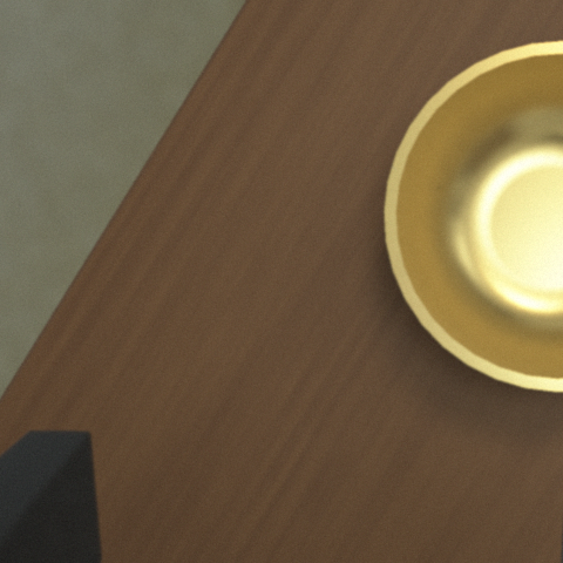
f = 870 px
How far laterally do the gripper fingers have to travel to be aligned with the bowl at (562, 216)?
A. 0.056 meters right
B. 0.056 meters left
A
How far does the hand have to reach forward to get level with the bowl?
A. 0.087 meters
B. 0.122 meters
B
How much further along its pointing direction must the tool tip go to reach the level of the surface at (435, 394)?
A. 0.112 meters
B. 0.032 meters
C. 0.211 meters
D. 0.060 meters
A
Going 0.3 meters along the direction the fingers point: short of the surface at (199, 198) still?
A. No
B. Yes
A
How far should you strafe to line up with the surface at (435, 394)?
A. 0.020 meters left
B. 0.020 meters right
B
How big is the sideways gap from the hand to the surface at (199, 198), and which way?
A. 0.049 meters right
B. 0.049 meters left
B
need the TCP aimed at the bowl, camera frame up or down?
A. down
B. up
B
